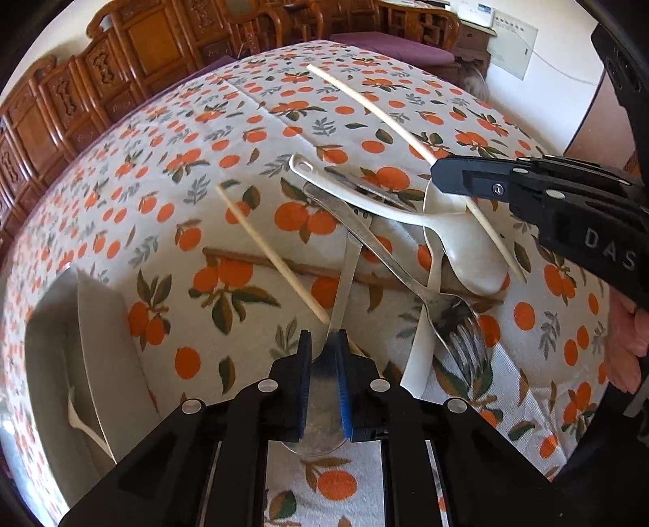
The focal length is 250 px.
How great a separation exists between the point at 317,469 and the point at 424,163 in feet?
0.784

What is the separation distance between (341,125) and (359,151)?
0.165 feet

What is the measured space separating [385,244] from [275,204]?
0.283 feet

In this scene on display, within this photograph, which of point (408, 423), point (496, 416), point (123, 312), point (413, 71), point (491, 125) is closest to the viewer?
point (408, 423)

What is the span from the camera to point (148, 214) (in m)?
0.191

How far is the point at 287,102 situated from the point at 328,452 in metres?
0.342

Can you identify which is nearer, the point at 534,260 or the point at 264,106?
the point at 534,260

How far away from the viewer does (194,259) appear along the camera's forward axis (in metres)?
0.165

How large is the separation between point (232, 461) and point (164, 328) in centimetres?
13.1

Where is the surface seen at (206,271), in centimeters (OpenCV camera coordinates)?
(-8.2, -0.3, 16.0)

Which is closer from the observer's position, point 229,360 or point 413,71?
point 229,360

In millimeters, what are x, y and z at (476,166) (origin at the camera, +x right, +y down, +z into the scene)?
(71, -51, 93)

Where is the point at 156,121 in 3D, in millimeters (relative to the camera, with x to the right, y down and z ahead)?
(-284, -261, 289)

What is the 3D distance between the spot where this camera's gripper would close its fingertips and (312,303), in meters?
0.025

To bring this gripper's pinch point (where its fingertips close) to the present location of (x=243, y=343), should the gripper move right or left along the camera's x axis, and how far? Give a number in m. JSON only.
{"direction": "left", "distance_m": 0.047}

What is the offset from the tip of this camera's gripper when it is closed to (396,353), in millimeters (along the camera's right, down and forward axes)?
(41, 9, 0)

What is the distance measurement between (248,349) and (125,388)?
3.38 inches

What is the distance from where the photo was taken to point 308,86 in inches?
10.63

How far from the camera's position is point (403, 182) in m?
0.182

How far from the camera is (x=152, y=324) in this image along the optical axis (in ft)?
0.478

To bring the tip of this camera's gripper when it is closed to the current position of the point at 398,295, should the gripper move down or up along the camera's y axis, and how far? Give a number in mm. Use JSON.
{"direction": "up", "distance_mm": 23}

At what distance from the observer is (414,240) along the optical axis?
0.159 metres

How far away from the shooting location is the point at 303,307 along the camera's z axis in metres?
0.145

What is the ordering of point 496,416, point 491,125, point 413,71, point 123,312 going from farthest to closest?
1. point 413,71
2. point 491,125
3. point 123,312
4. point 496,416

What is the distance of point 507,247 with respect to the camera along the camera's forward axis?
153mm

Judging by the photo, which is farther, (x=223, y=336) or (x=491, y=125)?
(x=491, y=125)

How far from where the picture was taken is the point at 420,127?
21.7 cm
